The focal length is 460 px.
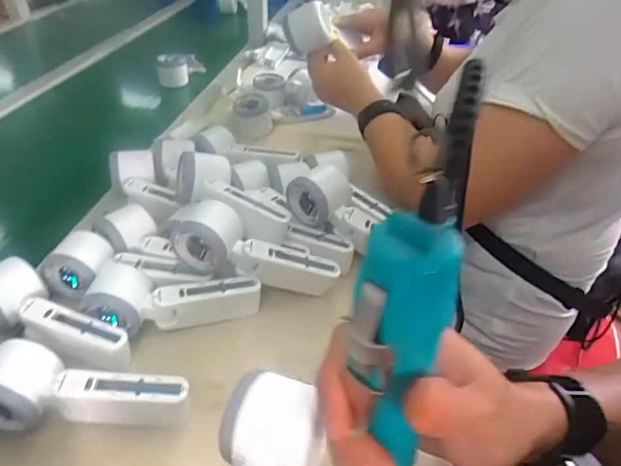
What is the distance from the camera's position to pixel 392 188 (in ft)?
2.066

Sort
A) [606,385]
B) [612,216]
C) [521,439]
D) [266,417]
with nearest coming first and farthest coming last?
[521,439] < [266,417] < [606,385] < [612,216]

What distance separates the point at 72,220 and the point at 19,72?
0.656 meters

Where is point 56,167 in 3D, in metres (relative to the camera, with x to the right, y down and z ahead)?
(-0.924, -0.237, 1.618)

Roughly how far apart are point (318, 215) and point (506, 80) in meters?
0.226

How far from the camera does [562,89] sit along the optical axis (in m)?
0.420

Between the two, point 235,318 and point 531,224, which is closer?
point 235,318

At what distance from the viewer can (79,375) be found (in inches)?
13.76

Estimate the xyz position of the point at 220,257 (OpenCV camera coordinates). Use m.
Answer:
(-0.086, 0.023, 0.431)

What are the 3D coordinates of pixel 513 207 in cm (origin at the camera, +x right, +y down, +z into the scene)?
(23.2, -3.0, 53.8)

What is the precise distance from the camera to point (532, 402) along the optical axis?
0.266 metres

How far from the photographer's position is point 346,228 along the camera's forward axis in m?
0.493

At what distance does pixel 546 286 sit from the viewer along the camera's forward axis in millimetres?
601

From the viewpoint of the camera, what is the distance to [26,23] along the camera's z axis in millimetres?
1209

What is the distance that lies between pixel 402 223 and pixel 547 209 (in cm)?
44.0

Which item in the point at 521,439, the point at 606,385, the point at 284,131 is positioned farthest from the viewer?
the point at 284,131

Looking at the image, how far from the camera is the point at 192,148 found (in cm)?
61.9

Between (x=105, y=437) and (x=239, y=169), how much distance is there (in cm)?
33.6

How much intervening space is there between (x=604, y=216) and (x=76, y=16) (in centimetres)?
162.4

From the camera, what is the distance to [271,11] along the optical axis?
4.841ft

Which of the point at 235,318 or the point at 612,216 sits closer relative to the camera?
the point at 235,318

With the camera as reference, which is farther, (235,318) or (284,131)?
(284,131)

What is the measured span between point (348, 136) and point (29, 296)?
0.516 meters
